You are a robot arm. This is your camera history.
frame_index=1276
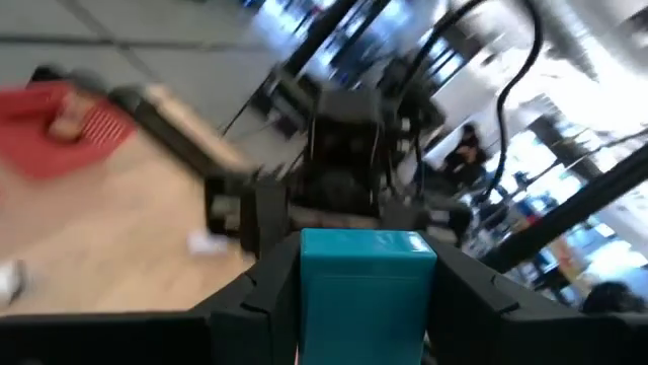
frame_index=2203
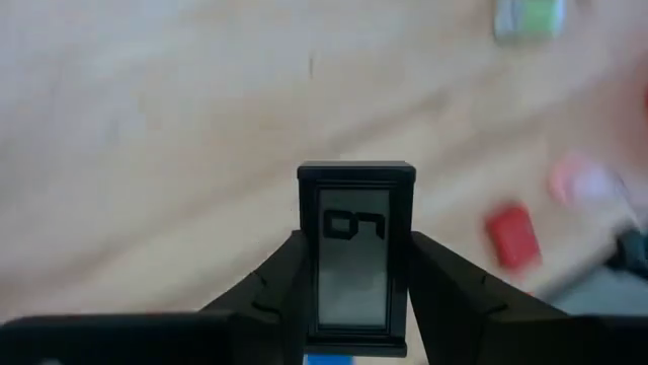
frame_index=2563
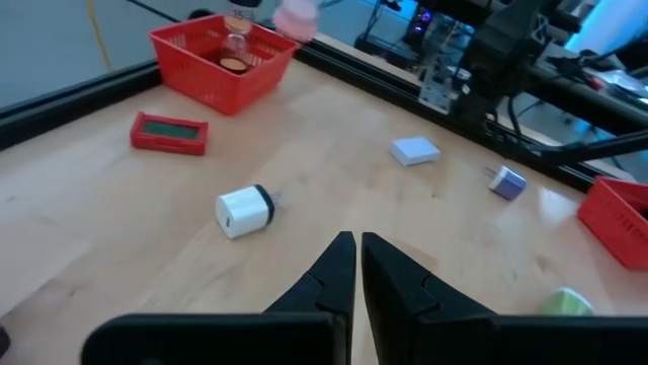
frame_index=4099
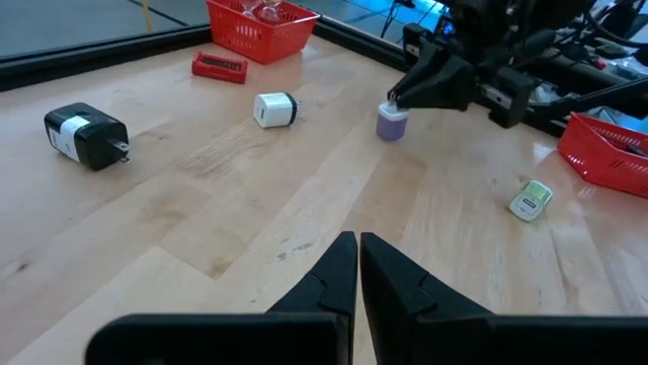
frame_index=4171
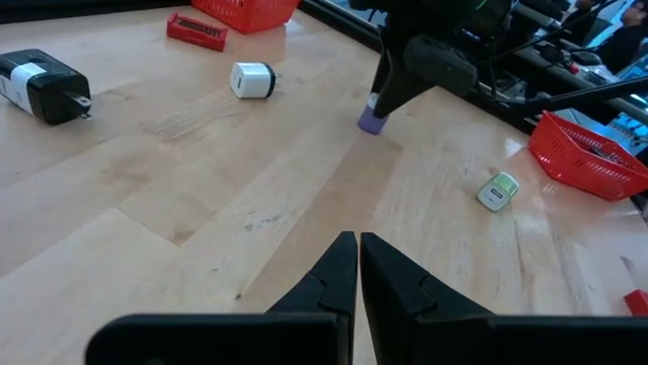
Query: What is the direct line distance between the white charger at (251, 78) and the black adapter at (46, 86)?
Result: 0.5 ft.
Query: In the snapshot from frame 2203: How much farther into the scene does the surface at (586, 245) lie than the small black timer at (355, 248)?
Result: 0.8 ft.
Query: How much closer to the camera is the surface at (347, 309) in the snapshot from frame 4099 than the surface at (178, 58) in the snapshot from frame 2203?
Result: 0.4 ft.
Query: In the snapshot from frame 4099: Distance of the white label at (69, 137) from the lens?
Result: 0.7 ft.
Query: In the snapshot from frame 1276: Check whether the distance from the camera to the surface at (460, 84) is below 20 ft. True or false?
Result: True.
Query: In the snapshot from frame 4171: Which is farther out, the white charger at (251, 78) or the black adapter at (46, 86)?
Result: The white charger.
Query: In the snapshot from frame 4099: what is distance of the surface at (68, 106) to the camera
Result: 0.7 ft.
